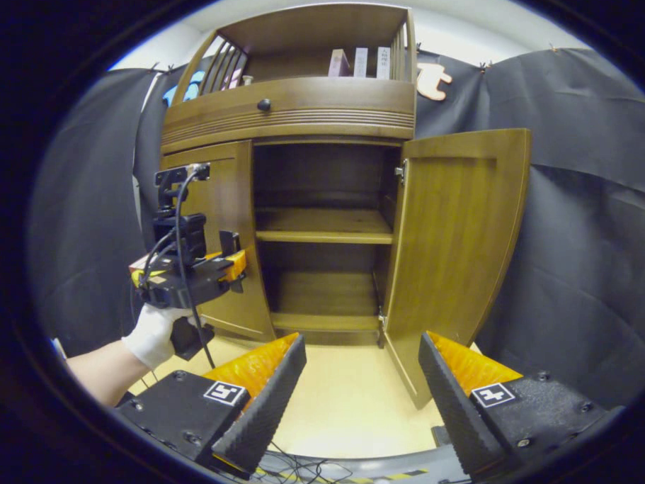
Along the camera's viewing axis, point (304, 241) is 19 inches out.
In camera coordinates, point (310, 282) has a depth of 31 inches.
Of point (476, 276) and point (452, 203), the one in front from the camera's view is point (476, 276).
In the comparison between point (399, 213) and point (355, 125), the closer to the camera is point (355, 125).
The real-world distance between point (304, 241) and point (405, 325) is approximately 11 inches.
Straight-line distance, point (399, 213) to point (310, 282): 18 inches.
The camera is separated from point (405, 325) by 16 inches.
